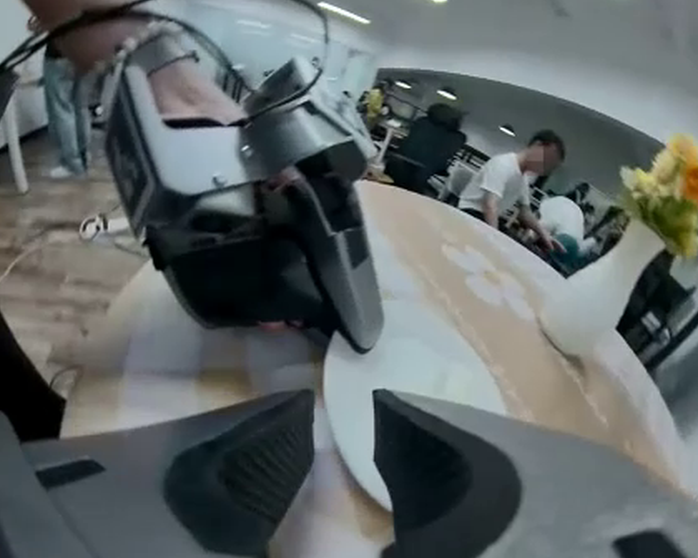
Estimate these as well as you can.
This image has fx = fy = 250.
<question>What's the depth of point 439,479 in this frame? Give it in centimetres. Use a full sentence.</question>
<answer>Point 439,479 sits 6.4 cm from the camera.</answer>
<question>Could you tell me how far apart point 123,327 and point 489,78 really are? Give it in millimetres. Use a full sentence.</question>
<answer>The 3D distance between point 123,327 and point 489,78 comes to 3856 mm.</answer>
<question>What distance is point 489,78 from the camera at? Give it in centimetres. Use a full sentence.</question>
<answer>Relative to the camera, point 489,78 sits at a depth of 236.1 cm.</answer>
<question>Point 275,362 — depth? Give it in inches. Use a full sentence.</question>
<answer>The range from the camera to point 275,362 is 5.7 in.</answer>
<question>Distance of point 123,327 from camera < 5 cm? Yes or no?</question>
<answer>No.</answer>
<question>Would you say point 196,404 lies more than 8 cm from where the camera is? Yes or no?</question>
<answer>Yes.</answer>
